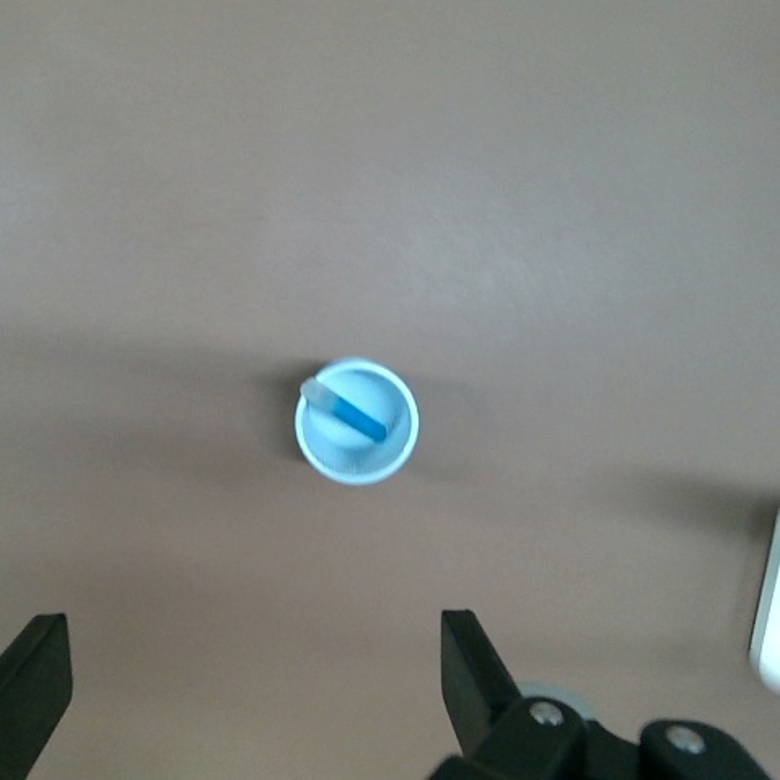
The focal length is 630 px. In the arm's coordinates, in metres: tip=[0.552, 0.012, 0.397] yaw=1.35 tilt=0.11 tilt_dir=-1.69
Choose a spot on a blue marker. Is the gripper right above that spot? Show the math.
Blue marker: pixel (350, 411)
Spot straight below the gripper: (330, 401)
Error right in the picture ≈ 0.020 m
Error up in the picture ≈ 0.003 m
Picture right, in the arm's axes = (cos(yaw), sin(yaw)) = (cos(1.35), sin(1.35)) = (0.219, 0.976)
Picture up, in the arm's axes = (-sin(yaw), cos(yaw)) = (-0.976, 0.219)
Move = error right × picture right + error up × picture up = 0.020 × (0.219, 0.976) + 0.003 × (-0.976, 0.219) = (0.001, 0.020) m
Goal = tip + move = (0.552, 0.012) + (0.001, 0.020) = (0.553, 0.032) m
Length of the move = √(0.001² + 0.020²) = 0.02002 m
Lined up (within 0.02 m)? 0.02002 ≥ 0.02, so no
